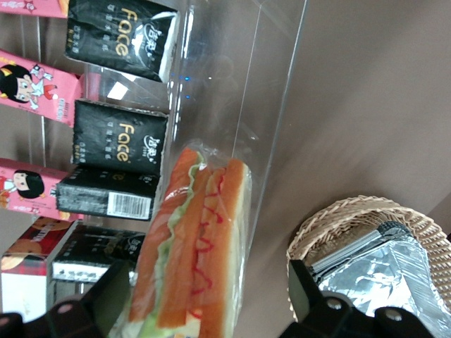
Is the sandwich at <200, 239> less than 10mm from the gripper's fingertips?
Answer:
No.
